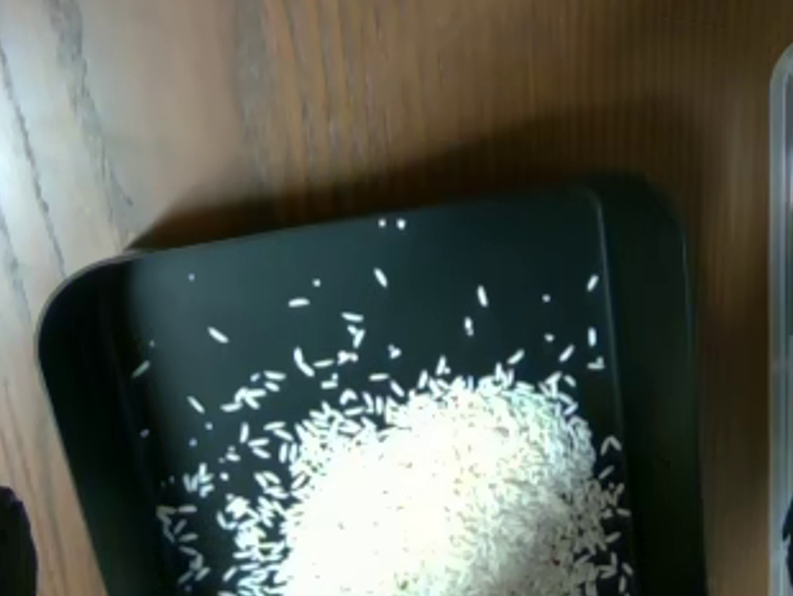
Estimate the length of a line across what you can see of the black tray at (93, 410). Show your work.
Real size ≈ 20.4 cm
Edges: (71, 466), (696, 432)
Apparent size = √((696 - 71)² + (466 - 432)²) = 626 px
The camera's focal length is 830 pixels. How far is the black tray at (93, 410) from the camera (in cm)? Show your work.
Distance from the camera = focal length × real size / apparent size = 830 × 20.4 / 626 = 27.0 cm
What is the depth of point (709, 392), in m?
0.31
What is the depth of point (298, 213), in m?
0.27
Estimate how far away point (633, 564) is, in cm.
31.9
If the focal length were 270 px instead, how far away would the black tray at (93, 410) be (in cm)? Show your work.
Distance from the camera = focal length × real size / apparent size = 270 × 20.4 / 626 = 8.8 cm
